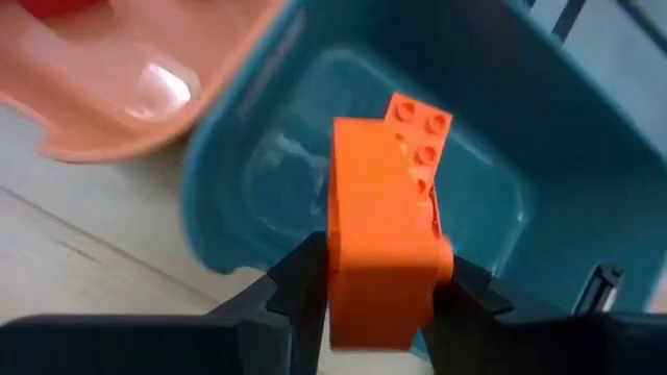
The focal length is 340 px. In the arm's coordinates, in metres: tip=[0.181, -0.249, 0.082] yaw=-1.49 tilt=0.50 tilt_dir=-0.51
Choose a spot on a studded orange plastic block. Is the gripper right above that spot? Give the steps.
Studded orange plastic block: at (385, 223)
Spot straight below the gripper: (311, 229)
Error right in the image ≈ -0.009 m (measured parallel to the ground, though from here the point appears right of the landing spot)
Error up in the image ≈ 0.009 m
Image right, in the arm's axes = (cos(yaw), sin(yaw)) = (cos(-1.49), sin(-1.49)) = (0.081, -0.997)
Image up, in the arm's axes = (-sin(yaw), cos(yaw)) = (0.997, 0.081)
Move = error right * image right + error up * image up = -0.009 * (0.081, -0.997) + 0.009 * (0.997, 0.081) = (0.008, 0.010) m
Target = tip + move = (0.181, -0.249) + (0.008, 0.010) = (0.189, -0.239) m
Distance to move = sqrt(0.008^2 + 0.010^2) = 0.013 m
Lined up (within 0.02 m)? 0.013 < 0.02, so yes
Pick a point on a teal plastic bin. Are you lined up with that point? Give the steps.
Teal plastic bin: at (542, 156)
Spot straight below the gripper: (311, 229)
Error right in the image ≈ 0.148 m
Error up in the image ≈ 0.047 m
Image right, in the arm's axes = (cos(yaw), sin(yaw)) = (cos(-1.49), sin(-1.49)) = (0.081, -0.997)
Image up, in the arm's axes = (-sin(yaw), cos(yaw)) = (0.997, 0.081)
Move = error right * image right + error up * image up = 0.148 * (0.081, -0.997) + 0.047 * (0.997, 0.081) = (0.059, -0.144) m
Target = tip + move = (0.181, -0.249) + (0.059, -0.144) = (0.240, -0.393) m
Distance to move = sqrt(0.059^2 + (-0.144)^2) = 0.156 m
Lined up (within 0.02 m)? 0.156 >= 0.02, so no
